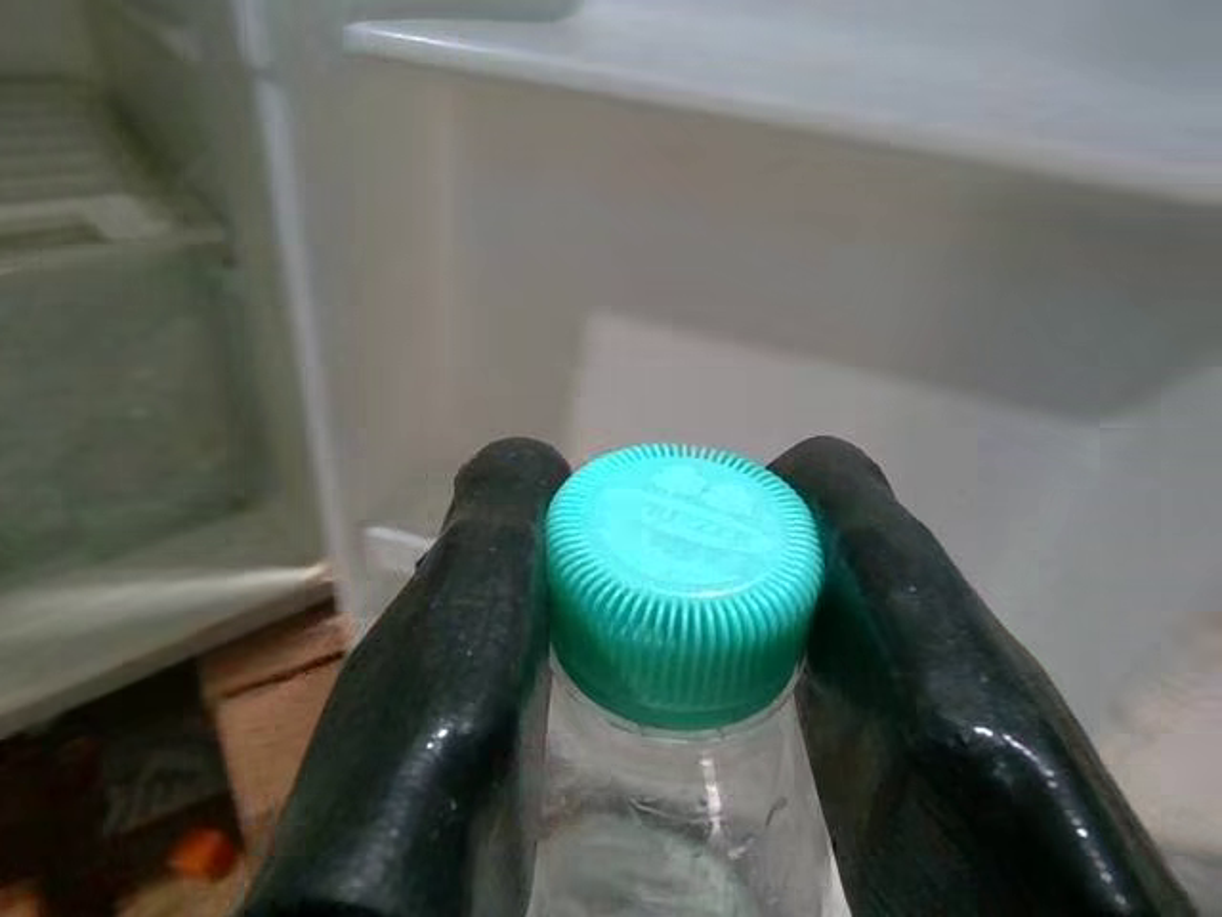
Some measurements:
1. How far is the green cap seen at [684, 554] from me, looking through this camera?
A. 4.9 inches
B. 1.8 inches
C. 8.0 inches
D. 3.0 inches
D
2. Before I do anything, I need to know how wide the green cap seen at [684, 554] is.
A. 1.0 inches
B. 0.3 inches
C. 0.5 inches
A
